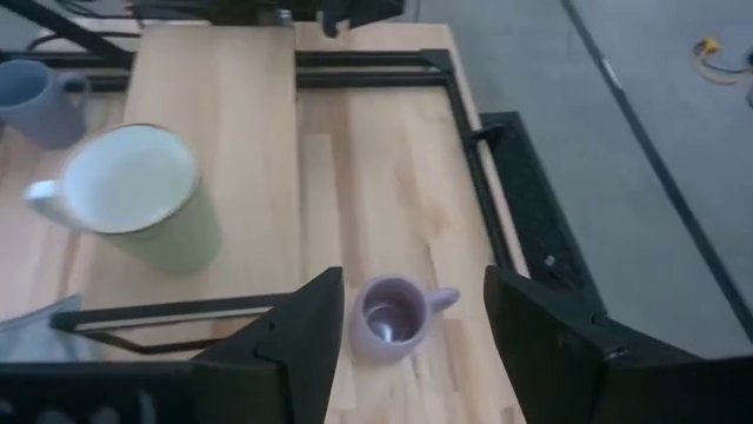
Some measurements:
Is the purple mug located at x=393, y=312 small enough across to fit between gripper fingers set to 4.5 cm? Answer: No
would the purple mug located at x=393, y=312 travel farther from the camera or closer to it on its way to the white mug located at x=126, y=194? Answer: closer
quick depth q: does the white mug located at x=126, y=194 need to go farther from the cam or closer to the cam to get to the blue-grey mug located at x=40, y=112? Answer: farther
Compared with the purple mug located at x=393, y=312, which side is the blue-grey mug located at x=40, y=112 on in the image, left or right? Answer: left
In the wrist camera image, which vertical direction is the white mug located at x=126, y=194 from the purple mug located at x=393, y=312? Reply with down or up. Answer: up
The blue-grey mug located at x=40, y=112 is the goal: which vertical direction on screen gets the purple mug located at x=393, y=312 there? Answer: up
